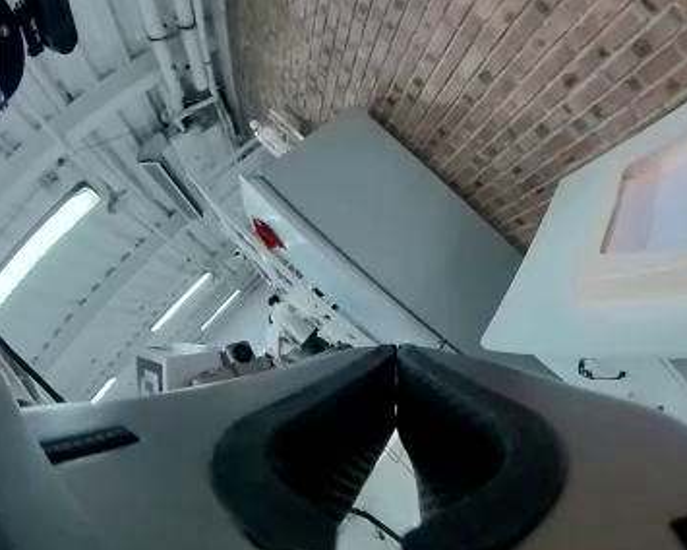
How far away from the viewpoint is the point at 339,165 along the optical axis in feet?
3.243

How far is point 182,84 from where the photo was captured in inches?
63.64

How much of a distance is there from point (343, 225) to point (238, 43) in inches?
55.34

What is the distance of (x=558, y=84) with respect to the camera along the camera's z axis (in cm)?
51.9

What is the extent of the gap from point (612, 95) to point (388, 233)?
0.786 meters

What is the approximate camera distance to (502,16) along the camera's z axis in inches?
18.82

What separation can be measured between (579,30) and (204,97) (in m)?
2.167

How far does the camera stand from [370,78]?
96.7cm

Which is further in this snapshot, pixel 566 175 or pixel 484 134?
pixel 484 134

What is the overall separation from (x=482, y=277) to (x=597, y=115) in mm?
676

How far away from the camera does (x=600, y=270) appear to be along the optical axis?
33.4cm

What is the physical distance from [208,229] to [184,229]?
0.465 m

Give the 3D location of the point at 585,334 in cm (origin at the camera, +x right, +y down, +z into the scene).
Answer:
(36.5, 11.1, 36.8)

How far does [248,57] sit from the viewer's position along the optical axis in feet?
4.704

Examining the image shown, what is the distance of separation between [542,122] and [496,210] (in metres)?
0.467

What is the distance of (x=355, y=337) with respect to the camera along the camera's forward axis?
1562 millimetres

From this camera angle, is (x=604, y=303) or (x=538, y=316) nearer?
(x=604, y=303)

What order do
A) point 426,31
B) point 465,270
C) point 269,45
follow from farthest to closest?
point 269,45
point 465,270
point 426,31

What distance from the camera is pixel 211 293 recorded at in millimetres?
4767

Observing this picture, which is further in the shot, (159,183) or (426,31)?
(159,183)

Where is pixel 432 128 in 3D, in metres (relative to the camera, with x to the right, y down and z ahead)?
(0.324, -0.543, 0.966)

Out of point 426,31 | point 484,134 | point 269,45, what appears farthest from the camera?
point 269,45

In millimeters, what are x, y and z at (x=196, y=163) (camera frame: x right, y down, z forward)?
(-1286, -888, 2323)
